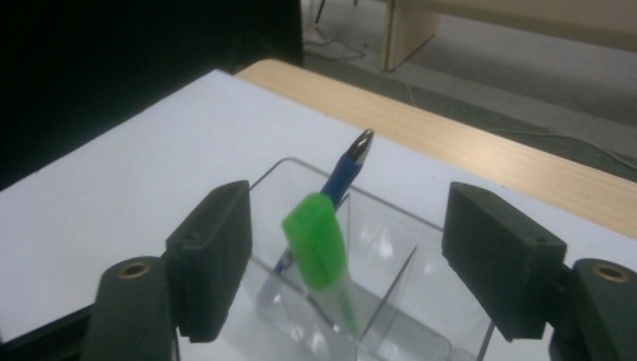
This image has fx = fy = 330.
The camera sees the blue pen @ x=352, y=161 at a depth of 15.4 cm.
